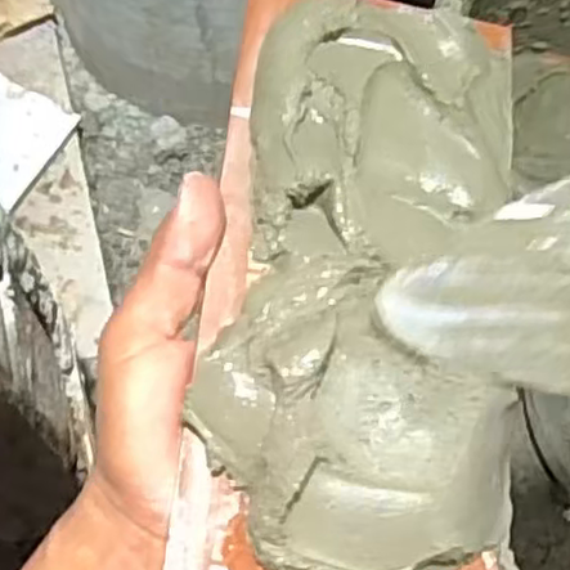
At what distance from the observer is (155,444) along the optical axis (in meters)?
0.289

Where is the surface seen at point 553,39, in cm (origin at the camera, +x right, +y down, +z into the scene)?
(24.5, -22.5, 81.5)

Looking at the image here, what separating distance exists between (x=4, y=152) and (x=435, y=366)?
0.511 meters

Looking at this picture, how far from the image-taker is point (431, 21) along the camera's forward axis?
361 millimetres

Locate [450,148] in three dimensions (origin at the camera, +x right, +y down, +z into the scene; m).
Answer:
(0.064, -0.053, 0.343)

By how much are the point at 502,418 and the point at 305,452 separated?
0.073 m

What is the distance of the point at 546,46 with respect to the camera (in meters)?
0.821

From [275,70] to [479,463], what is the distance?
0.163 m

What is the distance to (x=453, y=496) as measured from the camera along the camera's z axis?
0.280m

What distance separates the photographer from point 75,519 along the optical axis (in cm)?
29.4

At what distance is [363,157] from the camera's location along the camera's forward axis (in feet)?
1.093

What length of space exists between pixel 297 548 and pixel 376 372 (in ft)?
0.206

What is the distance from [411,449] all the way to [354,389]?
1.05 inches

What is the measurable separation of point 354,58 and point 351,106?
2.3 cm

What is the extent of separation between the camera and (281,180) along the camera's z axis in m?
0.311

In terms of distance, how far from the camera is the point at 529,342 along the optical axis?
0.290 meters

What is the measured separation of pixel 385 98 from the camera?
1.118ft

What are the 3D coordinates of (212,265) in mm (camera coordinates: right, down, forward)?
(-26, -7, 315)
